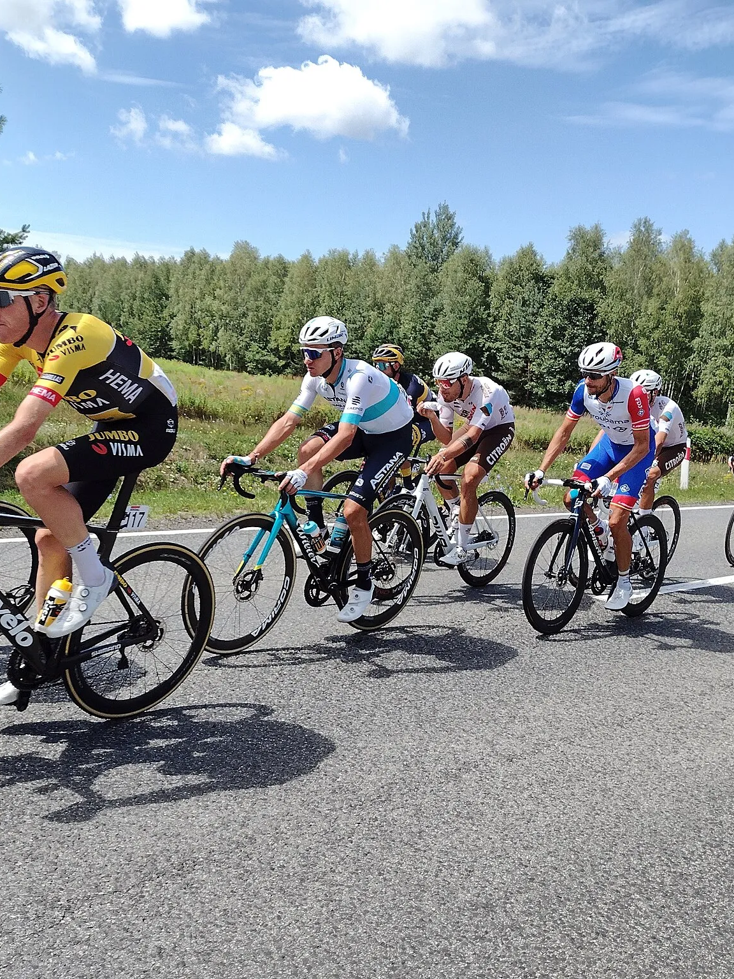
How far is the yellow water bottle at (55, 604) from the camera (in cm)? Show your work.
Endpoints: (67, 578), (39, 631)
True size ≈ 29.5 cm
Size in pixels = sqrt((67 - 39)^2 + (631 - 578)^2) = 60 px
Focal length ≈ 810 px
Depth = focal length * true size / size in pixels = 810 * 29.5 / 60 = 398.2 cm
